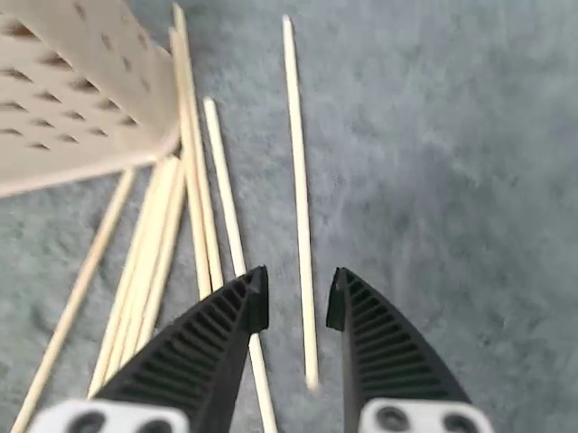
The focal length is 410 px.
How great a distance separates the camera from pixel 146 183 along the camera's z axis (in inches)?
9.14

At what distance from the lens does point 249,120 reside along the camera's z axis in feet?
0.757

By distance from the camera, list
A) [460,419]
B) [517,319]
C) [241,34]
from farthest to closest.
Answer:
[241,34]
[517,319]
[460,419]

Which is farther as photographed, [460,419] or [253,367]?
[253,367]

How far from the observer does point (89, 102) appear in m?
0.175

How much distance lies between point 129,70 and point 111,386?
0.152 meters

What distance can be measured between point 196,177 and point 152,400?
0.520 ft

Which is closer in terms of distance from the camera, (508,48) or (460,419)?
(460,419)

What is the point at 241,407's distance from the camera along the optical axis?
20.0cm

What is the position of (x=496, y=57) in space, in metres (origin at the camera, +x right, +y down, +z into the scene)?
(0.104, -0.084, 0.215)

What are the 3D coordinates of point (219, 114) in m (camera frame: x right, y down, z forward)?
(-0.045, -0.059, 0.234)

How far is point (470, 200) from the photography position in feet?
0.665

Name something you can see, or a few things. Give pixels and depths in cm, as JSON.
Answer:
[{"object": "basket wall", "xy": [82, 100], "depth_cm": 17.3}]

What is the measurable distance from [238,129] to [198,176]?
1.39 inches

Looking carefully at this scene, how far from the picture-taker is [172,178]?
0.225 m

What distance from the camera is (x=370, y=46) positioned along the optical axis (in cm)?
22.8

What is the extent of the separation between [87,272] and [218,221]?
77mm

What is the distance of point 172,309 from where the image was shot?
21.6cm
